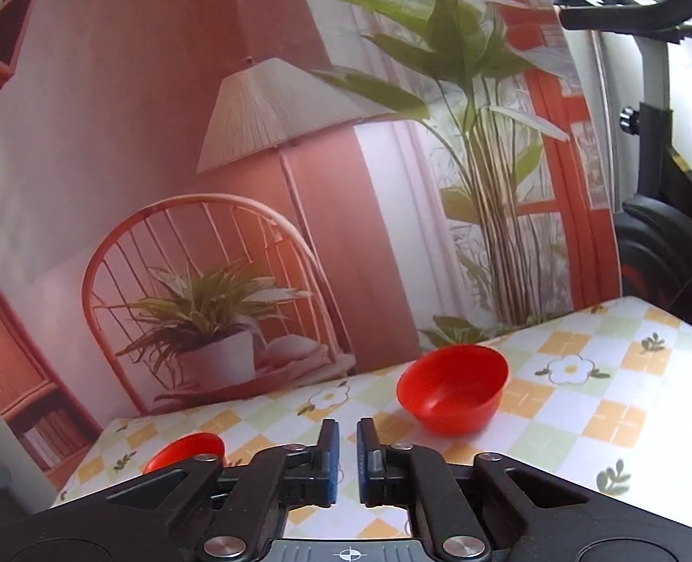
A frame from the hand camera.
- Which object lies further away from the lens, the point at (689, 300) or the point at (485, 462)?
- The point at (689, 300)
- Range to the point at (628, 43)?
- About 69.5 centimetres
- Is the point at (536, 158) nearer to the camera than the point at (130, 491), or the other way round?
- The point at (130, 491)
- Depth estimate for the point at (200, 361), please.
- About 65.6 centimetres
